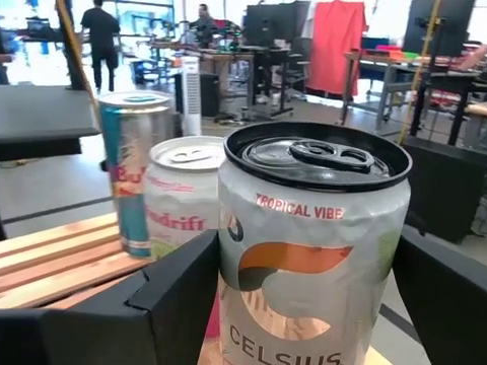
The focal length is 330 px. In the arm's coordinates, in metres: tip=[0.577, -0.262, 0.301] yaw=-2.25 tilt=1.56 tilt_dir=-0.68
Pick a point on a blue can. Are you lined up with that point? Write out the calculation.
Blue can: at (130, 173)
Where the gripper would land, going straight down: (310, 239)
Offset right in the image ≈ -0.123 m
Offset up in the image ≈ 0.143 m
Image right, in the arm's axes = (cos(yaw), sin(yaw)) = (cos(-2.25), sin(-2.25)) = (-0.628, -0.778)
Image up, in the arm's axes = (-sin(yaw), cos(yaw)) = (0.778, -0.628)
Move = offset right × image right + offset up × image up = -0.123 × (-0.628, -0.778) + 0.143 × (0.778, -0.628) = (0.188, 0.006) m
Goal = tip + move = (0.577, -0.262) + (0.188, 0.006) = (0.765, -0.256) m
Distance to move = √(0.188² + 0.006²) = 0.188 m
Lined up (within 0.02 m)? 0.188 ≥ 0.02, so no
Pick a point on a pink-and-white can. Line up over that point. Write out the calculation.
Pink-and-white can: at (182, 193)
Where the gripper would land, going straight down: (310, 239)
Offset right in the image ≈ -0.060 m
Offset up in the image ≈ 0.061 m
Image right, in the arm's axes = (cos(yaw), sin(yaw)) = (cos(-2.25), sin(-2.25)) = (-0.628, -0.778)
Image up, in the arm's axes = (-sin(yaw), cos(yaw)) = (0.778, -0.628)
Move = offset right × image right + offset up × image up = -0.060 × (-0.628, -0.778) + 0.061 × (0.778, -0.628) = (0.085, 0.008) m
Goal = tip + move = (0.577, -0.262) + (0.085, 0.008) = (0.662, -0.254) m
Distance to move = √(0.085² + 0.008²) = 0.085 m
Lined up to begin with (within 0.02 m)? 0.085 ≥ 0.02, so no
